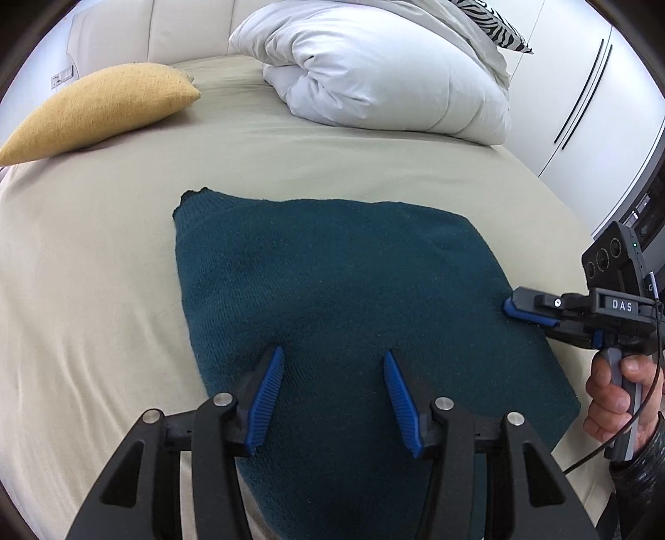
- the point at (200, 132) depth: 26.9 centimeters.
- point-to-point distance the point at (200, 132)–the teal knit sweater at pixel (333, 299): 30.9 centimeters.
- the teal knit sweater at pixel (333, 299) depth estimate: 15.2 centimeters.
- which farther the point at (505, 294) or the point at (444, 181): The point at (444, 181).
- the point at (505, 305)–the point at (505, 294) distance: 1.3 centimeters.
